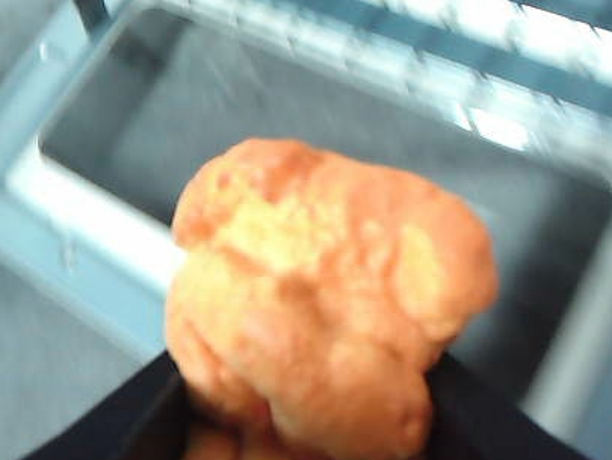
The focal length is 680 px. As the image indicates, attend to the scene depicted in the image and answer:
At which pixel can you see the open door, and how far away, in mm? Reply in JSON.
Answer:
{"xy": [92, 215], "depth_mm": 319}

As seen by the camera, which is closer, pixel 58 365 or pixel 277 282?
pixel 277 282

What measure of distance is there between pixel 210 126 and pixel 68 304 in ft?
0.339

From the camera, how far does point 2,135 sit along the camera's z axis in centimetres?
35.0

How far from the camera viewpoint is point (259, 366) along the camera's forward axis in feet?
0.305

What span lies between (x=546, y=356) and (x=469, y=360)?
27mm

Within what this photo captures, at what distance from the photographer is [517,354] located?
0.828 ft

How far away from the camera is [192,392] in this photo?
10.3 centimetres

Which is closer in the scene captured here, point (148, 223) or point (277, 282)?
point (277, 282)

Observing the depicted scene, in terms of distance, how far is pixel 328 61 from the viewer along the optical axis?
1.030 ft

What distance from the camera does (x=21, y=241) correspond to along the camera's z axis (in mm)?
324

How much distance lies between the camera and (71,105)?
1.131ft

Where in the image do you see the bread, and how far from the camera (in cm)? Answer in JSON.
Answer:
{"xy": [325, 285], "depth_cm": 9.8}

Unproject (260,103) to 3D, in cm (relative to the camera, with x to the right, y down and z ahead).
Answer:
(-2.1, -5.9, 31.7)

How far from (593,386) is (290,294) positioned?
184mm

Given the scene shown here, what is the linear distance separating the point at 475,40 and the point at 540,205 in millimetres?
69

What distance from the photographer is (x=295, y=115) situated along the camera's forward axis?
310mm

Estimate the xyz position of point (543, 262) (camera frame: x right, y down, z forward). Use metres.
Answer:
(0.090, 0.012, 0.261)
